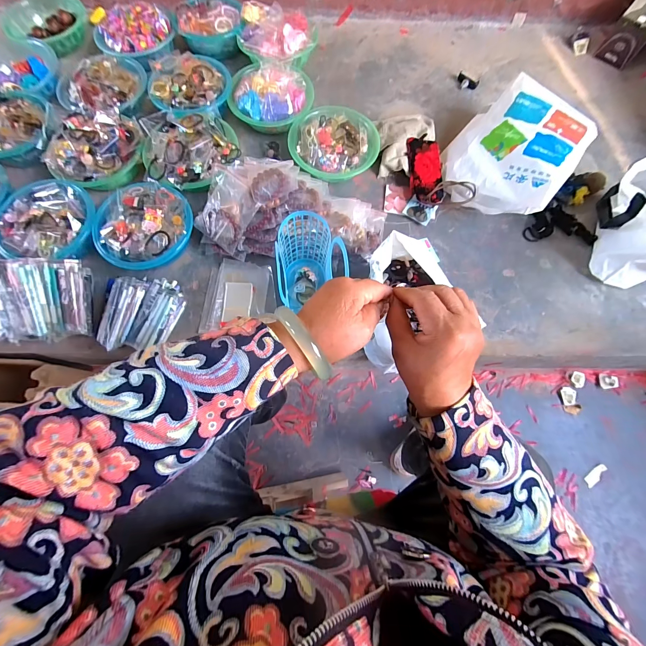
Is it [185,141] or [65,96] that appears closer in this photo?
[185,141]

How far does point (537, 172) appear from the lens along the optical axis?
704mm

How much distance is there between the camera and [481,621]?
14.3 centimetres

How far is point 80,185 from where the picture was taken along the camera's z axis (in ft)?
2.433

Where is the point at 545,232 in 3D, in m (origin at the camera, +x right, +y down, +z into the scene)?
(0.600, -0.243, 0.797)

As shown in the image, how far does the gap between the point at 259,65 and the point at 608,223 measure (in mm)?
1010

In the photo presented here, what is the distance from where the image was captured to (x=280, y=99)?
78.6cm

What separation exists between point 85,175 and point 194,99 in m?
0.342

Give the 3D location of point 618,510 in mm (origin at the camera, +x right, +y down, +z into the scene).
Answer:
(793, 504, 794)

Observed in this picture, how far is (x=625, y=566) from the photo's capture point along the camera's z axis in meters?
0.752

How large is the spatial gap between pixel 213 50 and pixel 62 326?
36.82 inches

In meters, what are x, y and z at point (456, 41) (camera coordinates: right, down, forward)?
(0.472, -0.998, 1.049)

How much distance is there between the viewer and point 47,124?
746mm

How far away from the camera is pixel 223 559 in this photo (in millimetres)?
209

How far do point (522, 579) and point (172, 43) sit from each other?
4.646 ft

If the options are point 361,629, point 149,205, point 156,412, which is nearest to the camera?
point 361,629

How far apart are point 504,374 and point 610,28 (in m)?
1.225

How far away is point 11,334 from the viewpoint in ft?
2.086

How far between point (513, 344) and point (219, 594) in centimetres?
75.3

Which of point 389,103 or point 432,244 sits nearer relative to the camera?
point 432,244

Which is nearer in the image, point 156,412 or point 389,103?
point 156,412

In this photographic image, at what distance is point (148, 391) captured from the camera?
0.208 meters

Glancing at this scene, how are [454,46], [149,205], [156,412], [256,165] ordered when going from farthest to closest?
[454,46], [256,165], [149,205], [156,412]
